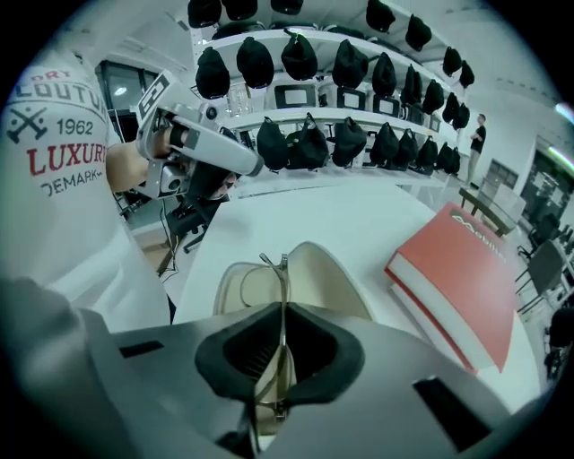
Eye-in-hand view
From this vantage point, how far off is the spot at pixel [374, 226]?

Roughly 24.9 centimetres

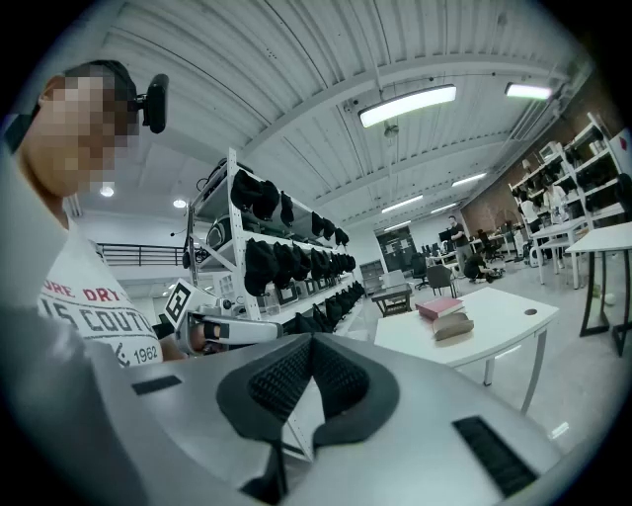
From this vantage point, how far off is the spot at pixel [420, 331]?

Roughly 59.7 centimetres

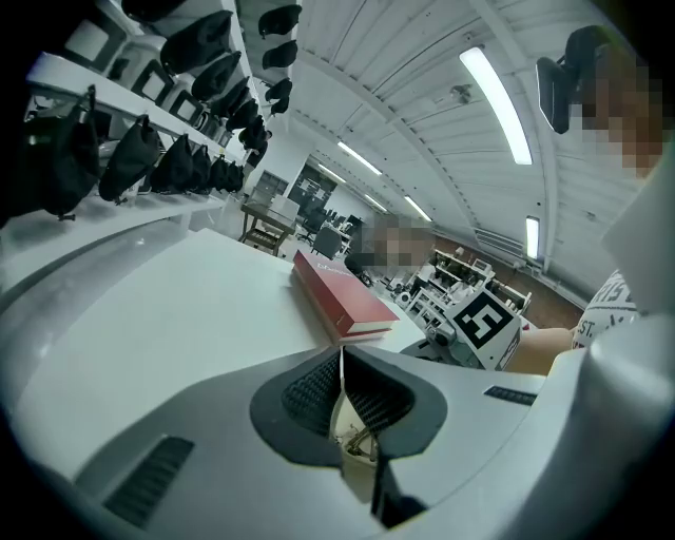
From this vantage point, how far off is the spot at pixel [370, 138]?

Roughly 274.3 centimetres

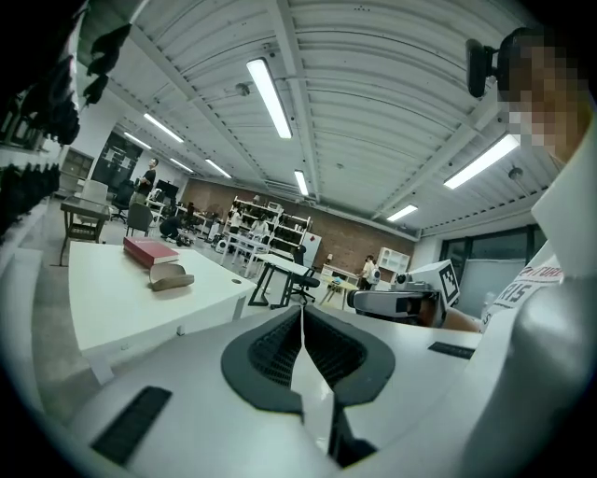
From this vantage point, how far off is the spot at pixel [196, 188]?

Roughly 468.3 centimetres

